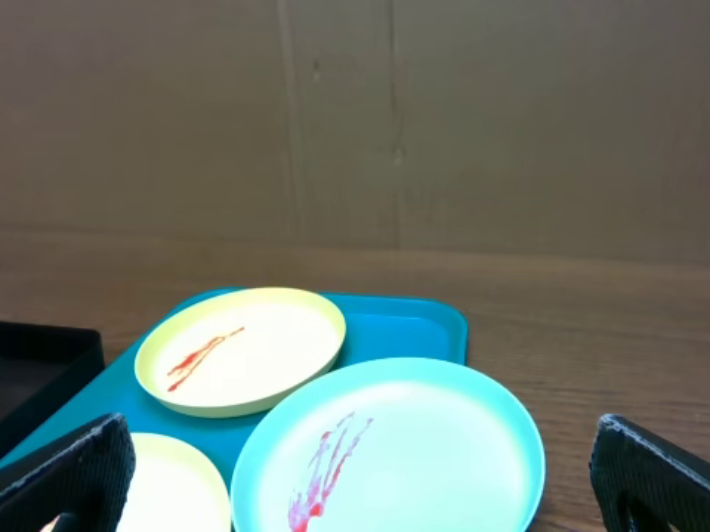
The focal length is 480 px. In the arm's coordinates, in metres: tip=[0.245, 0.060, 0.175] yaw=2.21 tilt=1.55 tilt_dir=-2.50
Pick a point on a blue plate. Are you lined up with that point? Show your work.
Blue plate: pixel (394, 452)
Spot straight below the gripper: below the picture
Offset right in the picture ≈ 0.009 m
Offset up in the picture ≈ 0.166 m
Picture right, in the arm's axes = (cos(yaw), sin(yaw)) = (cos(2.21), sin(2.21)) = (-0.597, 0.803)
Picture up, in the arm's axes = (-sin(yaw), cos(yaw)) = (-0.803, -0.597)
Move = offset right * picture right + offset up * picture up = 0.009 * (-0.597, 0.803) + 0.166 * (-0.803, -0.597) = (-0.139, -0.092) m
Goal = tip + move = (0.245, 0.060) + (-0.139, -0.092) = (0.106, -0.032) m
Distance to move = sqrt((-0.139)^2 + (-0.092)^2) = 0.167 m
Lined up (within 0.02 m)? 0.167 >= 0.02, so no
